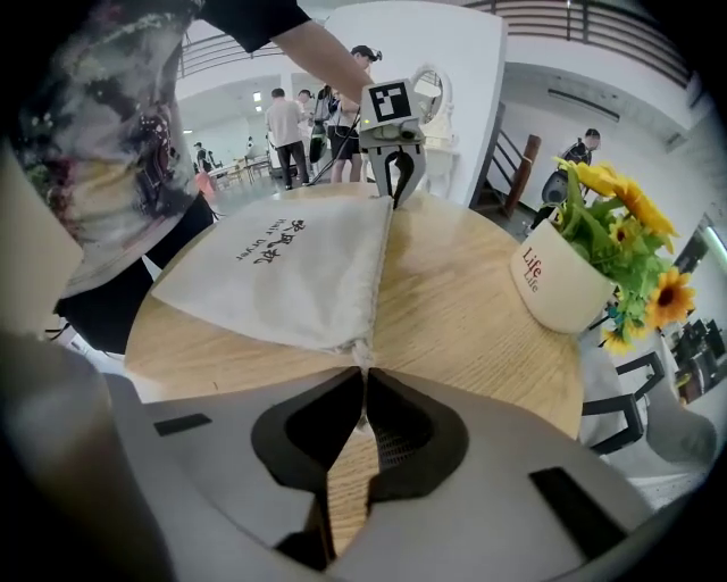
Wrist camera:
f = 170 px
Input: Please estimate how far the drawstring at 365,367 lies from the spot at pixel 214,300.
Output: 16 centimeters
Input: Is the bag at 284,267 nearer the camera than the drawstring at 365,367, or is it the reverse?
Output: the drawstring
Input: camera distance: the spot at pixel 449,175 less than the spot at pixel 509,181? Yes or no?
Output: yes
